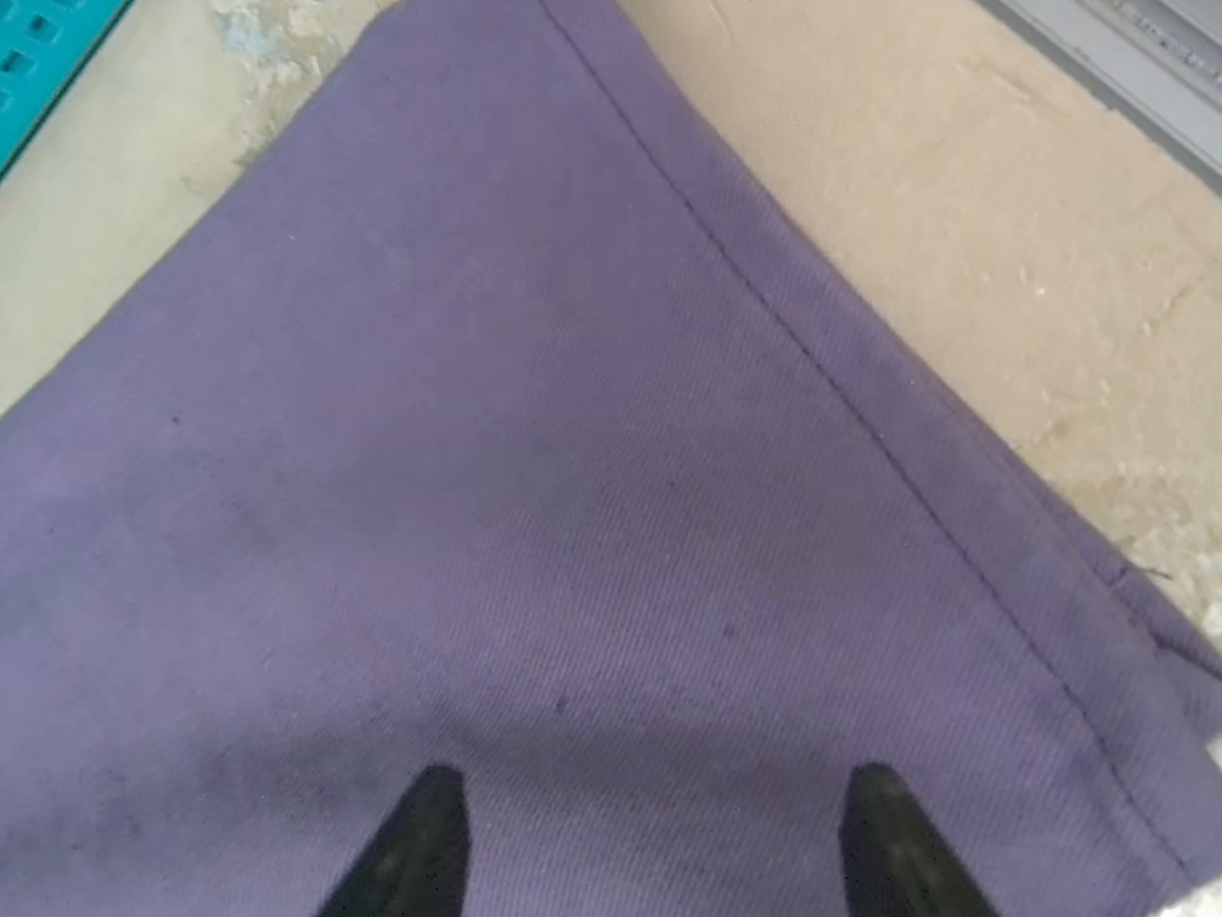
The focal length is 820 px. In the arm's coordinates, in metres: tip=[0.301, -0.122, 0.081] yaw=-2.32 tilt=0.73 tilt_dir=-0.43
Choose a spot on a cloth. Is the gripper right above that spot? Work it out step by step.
Cloth: pixel (494, 474)
Spot straight below the gripper: (748, 726)
Error right in the picture ≈ -0.054 m
Error up in the picture ≈ 0.044 m
Picture right, in the arm's axes = (cos(yaw), sin(yaw)) = (cos(-2.32), sin(-2.32)) = (-0.681, -0.732)
Picture up, in the arm's axes = (-sin(yaw), cos(yaw)) = (0.732, -0.681)
Move = error right × picture right + error up × picture up = -0.054 × (-0.681, -0.732) + 0.044 × (0.732, -0.681) = (0.069, 0.010) m
Goal = tip + move = (0.301, -0.122) + (0.069, 0.010) = (0.370, -0.112) m
Distance to move = √(0.069² + 0.010²) = 0.070 m
Lined up (within 0.02 m)? 0.070 ≥ 0.02, so no
